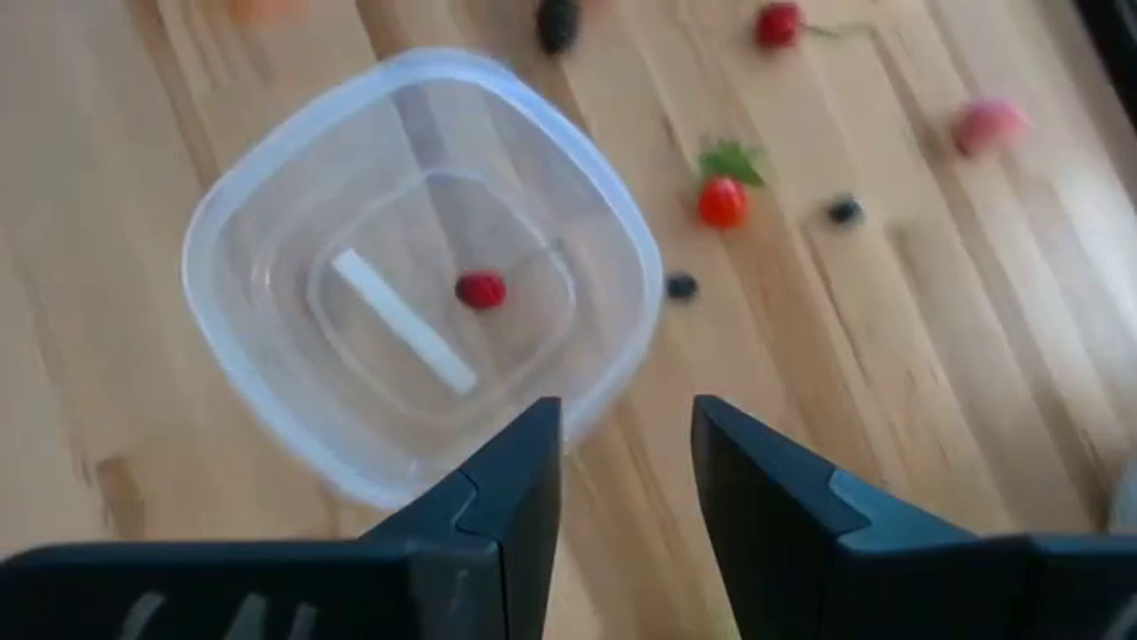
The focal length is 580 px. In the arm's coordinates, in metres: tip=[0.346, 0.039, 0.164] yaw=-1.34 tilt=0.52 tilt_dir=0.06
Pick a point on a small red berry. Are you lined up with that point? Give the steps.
Small red berry: at (480, 290)
Going straight down, the gripper lands at: (568, 414)
Error right in the image ~ -0.044 m
Error up in the image ~ 0.059 m
Image right, in the arm's axes = (cos(yaw), sin(yaw)) = (cos(-1.34), sin(-1.34)) = (0.229, -0.973)
Image up, in the arm's axes = (-sin(yaw), cos(yaw)) = (0.973, 0.229)
Move = error right * image right + error up * image up = -0.044 * (0.229, -0.973) + 0.059 * (0.973, 0.229) = (0.047, 0.056) m
New position = tip + move = (0.346, 0.039) + (0.047, 0.056) = (0.393, 0.095) m
Distance to move = sqrt(0.047**2 + 0.056**2) = 0.073 m
Lined up (within 0.02 m)? 0.073 >= 0.02, so no
